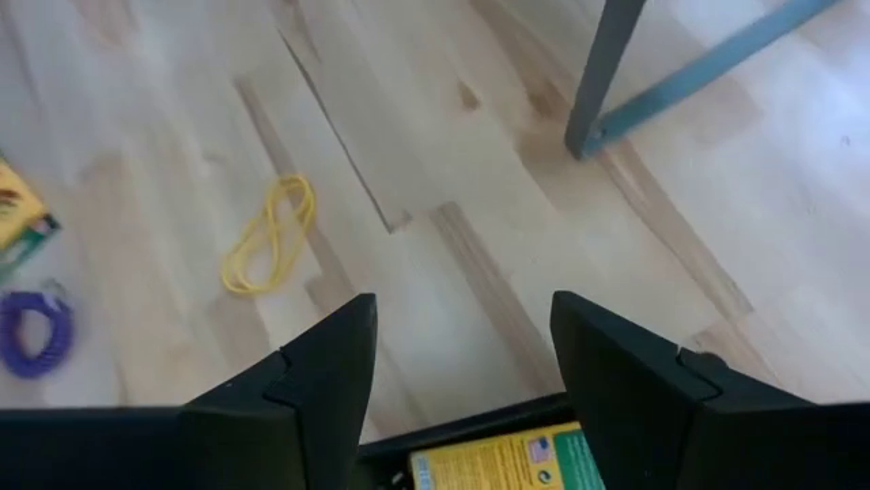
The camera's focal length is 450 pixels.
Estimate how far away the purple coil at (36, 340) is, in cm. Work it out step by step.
Physical size ≈ 4.8 cm
Opposite edges: (36, 293), (36, 377)
Size in pixels = 377 - 293 = 84 px
Distance = focal length · physical size / size in pixels = 450 · 4.8 / 84 = 25.7 cm
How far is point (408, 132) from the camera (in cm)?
27.1
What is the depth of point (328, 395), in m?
0.07
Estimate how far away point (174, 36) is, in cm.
31.5
